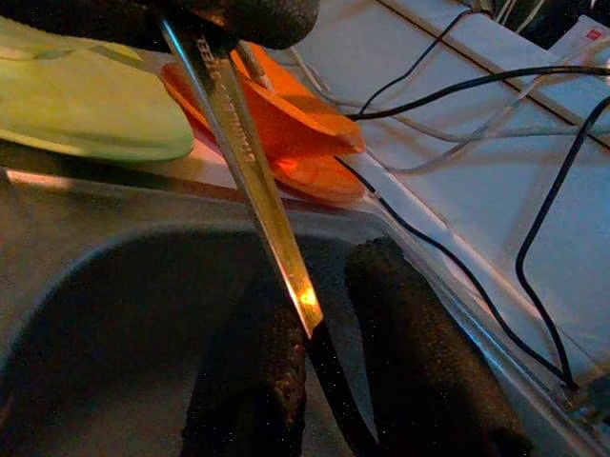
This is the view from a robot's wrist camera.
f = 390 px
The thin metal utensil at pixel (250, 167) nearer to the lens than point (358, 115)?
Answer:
yes
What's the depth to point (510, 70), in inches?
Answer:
about 15.6 inches
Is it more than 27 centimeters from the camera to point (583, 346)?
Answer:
yes
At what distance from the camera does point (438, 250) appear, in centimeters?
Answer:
about 44.5 centimeters
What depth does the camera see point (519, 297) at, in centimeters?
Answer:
about 39.5 centimeters
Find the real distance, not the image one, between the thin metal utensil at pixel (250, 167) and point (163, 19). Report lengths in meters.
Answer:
about 0.028 meters
